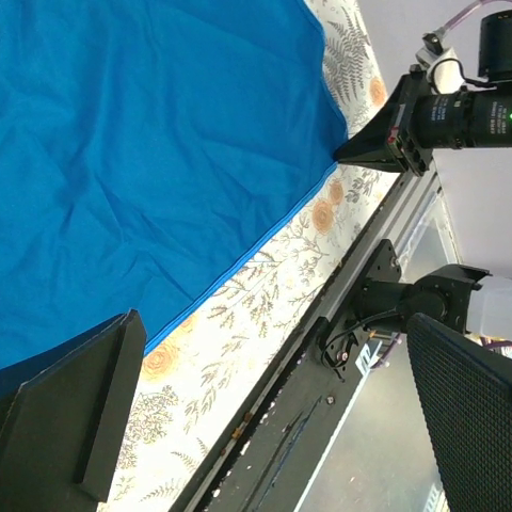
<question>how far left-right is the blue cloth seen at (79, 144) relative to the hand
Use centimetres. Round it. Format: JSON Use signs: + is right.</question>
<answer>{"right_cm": -14}</answer>
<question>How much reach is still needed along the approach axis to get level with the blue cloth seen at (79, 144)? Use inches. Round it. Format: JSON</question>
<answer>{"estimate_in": 7}</answer>
